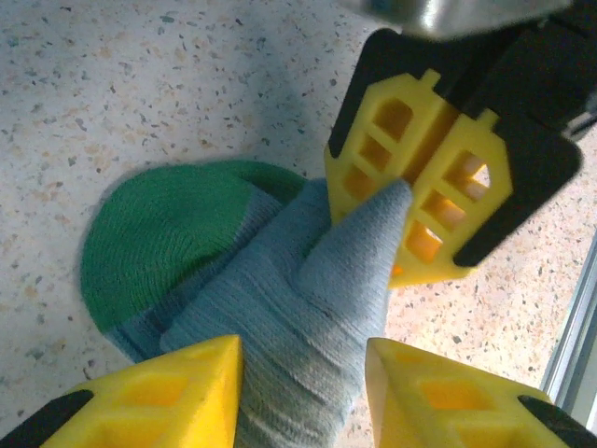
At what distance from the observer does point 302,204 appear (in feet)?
0.424

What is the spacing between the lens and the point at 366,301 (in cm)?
9.7

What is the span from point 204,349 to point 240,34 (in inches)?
5.15

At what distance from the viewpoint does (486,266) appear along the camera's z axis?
0.191 metres

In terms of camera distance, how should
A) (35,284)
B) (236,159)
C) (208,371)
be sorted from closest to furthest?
(208,371)
(35,284)
(236,159)

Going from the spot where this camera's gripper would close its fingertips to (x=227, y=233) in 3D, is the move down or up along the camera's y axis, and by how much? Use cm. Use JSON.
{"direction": "up", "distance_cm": 3.1}

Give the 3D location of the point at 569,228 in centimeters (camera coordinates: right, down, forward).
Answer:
(16.7, 0.3, 22.2)

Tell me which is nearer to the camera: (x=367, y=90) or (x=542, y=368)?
(x=367, y=90)

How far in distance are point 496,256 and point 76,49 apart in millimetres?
214

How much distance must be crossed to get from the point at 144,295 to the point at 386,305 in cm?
7.6

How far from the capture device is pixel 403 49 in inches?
3.39

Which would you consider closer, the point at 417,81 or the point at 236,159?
the point at 417,81

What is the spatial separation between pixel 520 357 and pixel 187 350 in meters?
0.187

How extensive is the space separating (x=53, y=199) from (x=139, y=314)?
0.160 ft

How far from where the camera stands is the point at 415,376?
2.72 inches

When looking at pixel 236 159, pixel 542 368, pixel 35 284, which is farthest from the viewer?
pixel 542 368

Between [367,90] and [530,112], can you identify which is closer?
[530,112]

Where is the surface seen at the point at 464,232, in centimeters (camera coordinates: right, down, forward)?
(4.1, 0.2, 9.0)

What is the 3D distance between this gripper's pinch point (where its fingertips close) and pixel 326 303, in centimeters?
1.5

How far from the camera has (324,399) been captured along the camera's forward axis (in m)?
0.092

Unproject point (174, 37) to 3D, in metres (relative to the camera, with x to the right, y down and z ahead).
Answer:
(-0.049, -0.074, 0.143)

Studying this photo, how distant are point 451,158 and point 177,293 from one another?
0.092 meters

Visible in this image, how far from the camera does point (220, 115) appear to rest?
0.480 feet

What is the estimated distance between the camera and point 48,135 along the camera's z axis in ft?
0.401

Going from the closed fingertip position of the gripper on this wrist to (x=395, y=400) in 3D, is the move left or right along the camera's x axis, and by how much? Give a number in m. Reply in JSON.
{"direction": "right", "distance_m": 0.016}

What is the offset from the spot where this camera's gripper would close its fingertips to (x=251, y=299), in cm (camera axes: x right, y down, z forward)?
(-1.4, -1.4, 0.7)

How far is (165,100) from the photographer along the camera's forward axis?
139 millimetres
